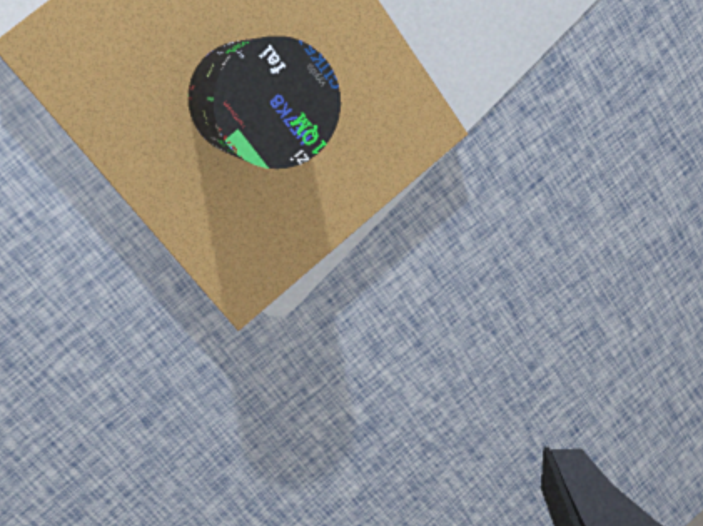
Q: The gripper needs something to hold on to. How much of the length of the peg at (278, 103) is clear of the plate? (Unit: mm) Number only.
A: 56
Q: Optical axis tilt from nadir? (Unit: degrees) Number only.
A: 23
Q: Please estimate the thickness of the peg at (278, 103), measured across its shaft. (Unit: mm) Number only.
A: 48
